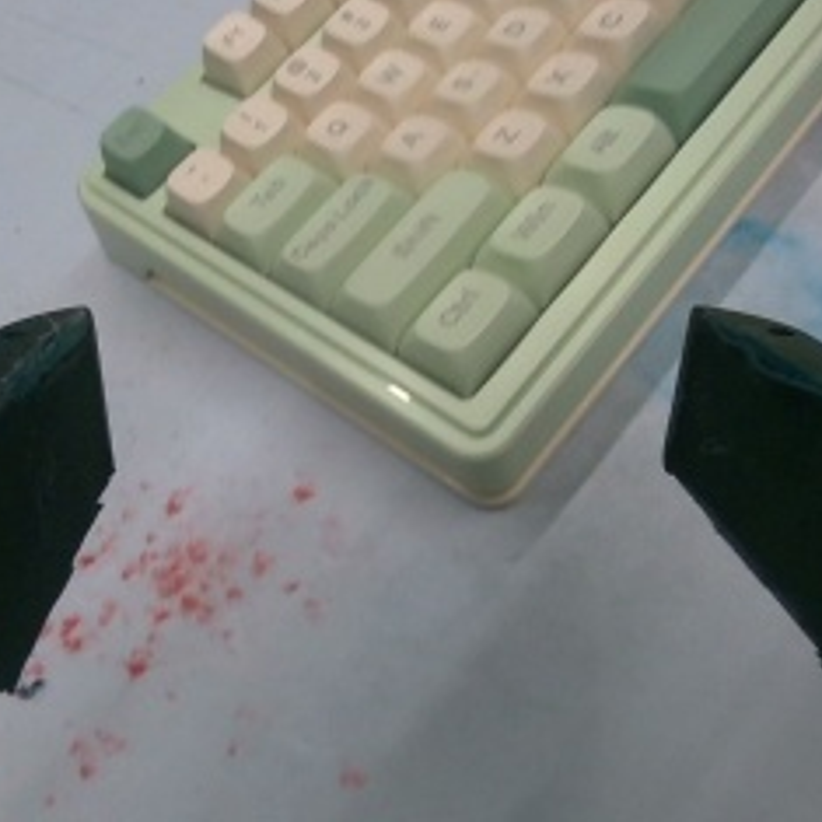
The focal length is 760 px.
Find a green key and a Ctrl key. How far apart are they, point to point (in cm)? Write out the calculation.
Green key: pixel (145, 148), depth ≈ 18.6 cm
Ctrl key: pixel (466, 334), depth ≈ 13.8 cm
Difference across the image ≈ 8.8 cm
Depth difference = 18.6 − 13.8 = 4.8 cm
Straight-line distance = √(difference across the image² + depth difference²) = √(8.8² + 4.8²) = 10.0 cm
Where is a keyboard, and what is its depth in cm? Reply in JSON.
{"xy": [428, 187], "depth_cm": 16.4}
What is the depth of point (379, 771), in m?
0.13
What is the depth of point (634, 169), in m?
0.15
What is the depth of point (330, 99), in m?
0.18
